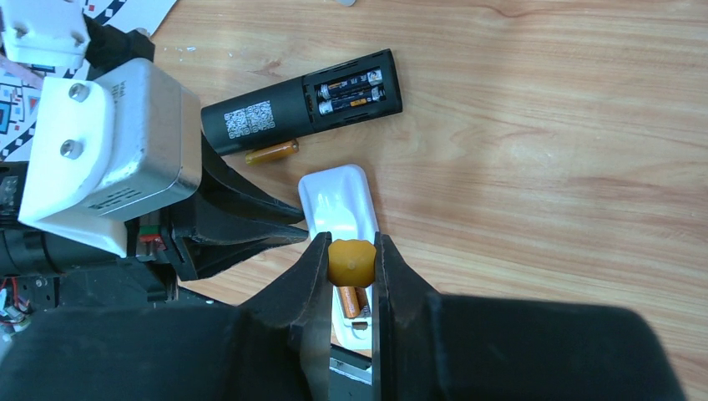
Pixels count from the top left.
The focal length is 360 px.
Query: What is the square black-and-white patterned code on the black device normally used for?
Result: Being scanned to read information
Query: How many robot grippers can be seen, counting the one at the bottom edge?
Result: There are two grippers.
Query: From where this photo was taken, how far away is the spot at (240,128)? Measure in metres.
Result: 0.260
Query: please estimate depth for the spot at (497,103)
Measure in metres.
Result: 0.212
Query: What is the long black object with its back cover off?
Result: A remote control
Query: closest to cam between the spot at (351,261) and the spot at (601,230)?
Result: spot at (351,261)
Query: Distance between the spot at (351,261) and the spot at (358,276) please
Measure in metres.
Result: 0.005
